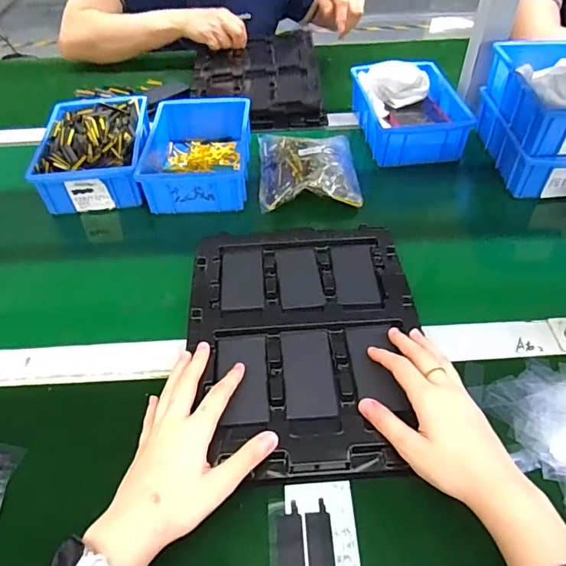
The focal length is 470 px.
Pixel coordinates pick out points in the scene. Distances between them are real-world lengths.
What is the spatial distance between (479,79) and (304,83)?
27.6 centimetres

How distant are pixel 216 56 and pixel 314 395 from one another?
75.3cm

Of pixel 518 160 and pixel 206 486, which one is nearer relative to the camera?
pixel 206 486

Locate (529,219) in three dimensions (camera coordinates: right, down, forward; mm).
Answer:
(334, -86, 642)

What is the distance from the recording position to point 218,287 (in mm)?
495

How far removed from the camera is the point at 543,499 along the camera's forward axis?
0.316 metres

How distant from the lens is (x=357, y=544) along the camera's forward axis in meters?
0.347

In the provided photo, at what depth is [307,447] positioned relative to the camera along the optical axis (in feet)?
1.230

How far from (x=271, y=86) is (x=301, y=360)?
55.6 cm

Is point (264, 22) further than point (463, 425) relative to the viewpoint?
Yes

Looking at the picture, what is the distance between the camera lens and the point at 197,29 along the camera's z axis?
0.877 m

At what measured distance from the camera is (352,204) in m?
0.606

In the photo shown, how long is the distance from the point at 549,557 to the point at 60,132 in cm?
71.2

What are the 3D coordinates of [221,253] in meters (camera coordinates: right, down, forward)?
(-0.069, -0.033, 0.528)

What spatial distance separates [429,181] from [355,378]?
1.367 feet

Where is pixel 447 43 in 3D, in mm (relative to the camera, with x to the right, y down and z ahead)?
(360, -523, 1036)

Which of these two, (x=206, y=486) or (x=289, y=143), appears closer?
(x=206, y=486)

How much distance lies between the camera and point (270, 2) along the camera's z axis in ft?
3.338

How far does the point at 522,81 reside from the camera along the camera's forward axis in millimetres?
593

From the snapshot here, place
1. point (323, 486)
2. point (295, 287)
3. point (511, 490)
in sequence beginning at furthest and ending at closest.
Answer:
point (295, 287) > point (323, 486) > point (511, 490)

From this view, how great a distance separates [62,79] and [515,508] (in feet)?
3.461

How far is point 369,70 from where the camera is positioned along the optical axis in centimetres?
74.6

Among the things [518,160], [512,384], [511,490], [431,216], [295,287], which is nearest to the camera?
[511,490]
